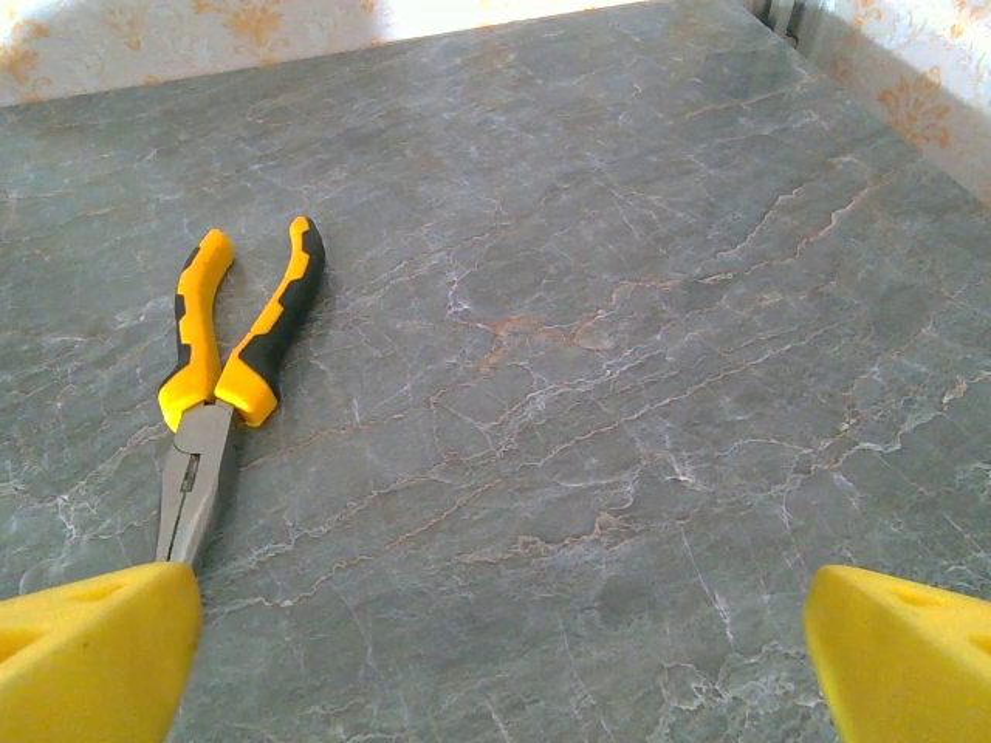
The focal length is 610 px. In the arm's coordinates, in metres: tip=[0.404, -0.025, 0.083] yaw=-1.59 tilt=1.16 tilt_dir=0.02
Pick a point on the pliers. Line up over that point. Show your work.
Pliers: at (205, 398)
Spot straight below the gripper: (529, 696)
Offset right in the picture ≈ -0.100 m
Offset up in the picture ≈ 0.083 m
Picture right, in the arm's axes = (cos(yaw), sin(yaw)) = (cos(-1.59), sin(-1.59)) = (-0.019, -1.000)
Picture up, in the arm's axes = (-sin(yaw), cos(yaw)) = (1.000, -0.019)
Move = offset right × picture right + offset up × picture up = -0.100 × (-0.019, -1.000) + 0.083 × (1.000, -0.019) = (0.085, 0.098) m
Goal = tip + move = (0.404, -0.025) + (0.085, 0.098) = (0.489, 0.073) m
Length of the move = √(0.085² + 0.098²) = 0.130 m
Lined up before the move (within 0.02 m)? 0.130 ≥ 0.02, so no
